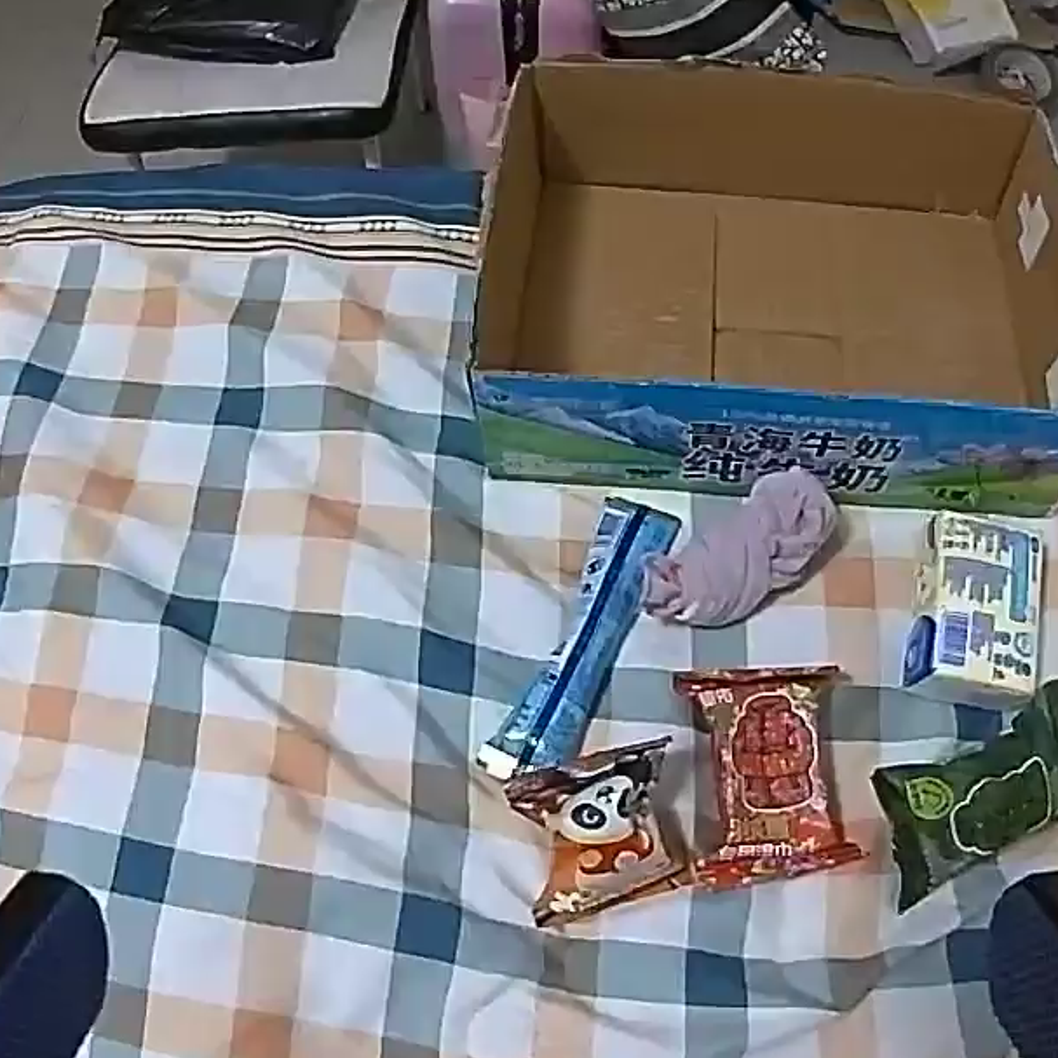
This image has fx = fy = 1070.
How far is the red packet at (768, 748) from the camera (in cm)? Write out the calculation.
Physical size ≈ 10.3 cm
Endpoints: (760, 670), (781, 876)
Size in pixels = sqrt((781 - 760)^2 + (876 - 670)^2) = 207 px
Distance from the camera = focal length * physical size / size in pixels = 1070 * 10.3 / 207 = 53.2 cm
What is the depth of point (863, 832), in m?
0.51
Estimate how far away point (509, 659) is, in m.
0.56
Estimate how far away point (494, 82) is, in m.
1.31
